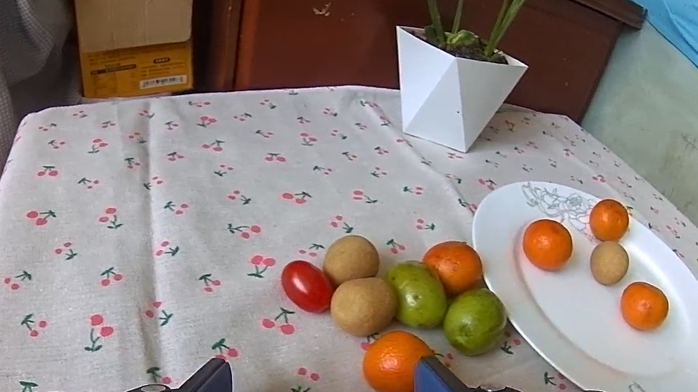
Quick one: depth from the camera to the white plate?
The depth of the white plate is 0.208 metres.
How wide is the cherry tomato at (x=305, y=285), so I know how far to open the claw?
The estimated width of the cherry tomato at (x=305, y=285) is 0.019 metres.
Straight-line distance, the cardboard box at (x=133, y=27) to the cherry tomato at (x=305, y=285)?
The actual distance between the cardboard box at (x=133, y=27) and the cherry tomato at (x=305, y=285) is close to 0.364 metres.
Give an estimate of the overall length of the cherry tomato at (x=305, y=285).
The span of the cherry tomato at (x=305, y=285) along its longest direction is 0.027 metres.
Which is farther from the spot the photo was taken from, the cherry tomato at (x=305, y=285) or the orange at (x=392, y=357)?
Checking the cherry tomato at (x=305, y=285) against the orange at (x=392, y=357), the farther from the camera turns out to be the cherry tomato.
